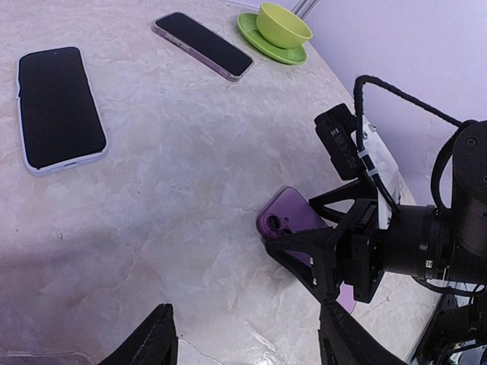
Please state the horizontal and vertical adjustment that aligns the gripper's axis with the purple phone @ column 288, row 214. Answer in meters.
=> Right 0.043 meters, down 0.058 meters.
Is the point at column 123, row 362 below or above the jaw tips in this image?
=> Below.
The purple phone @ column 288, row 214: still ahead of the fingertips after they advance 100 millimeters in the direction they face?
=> Yes.
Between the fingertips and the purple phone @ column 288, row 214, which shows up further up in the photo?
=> The purple phone @ column 288, row 214.
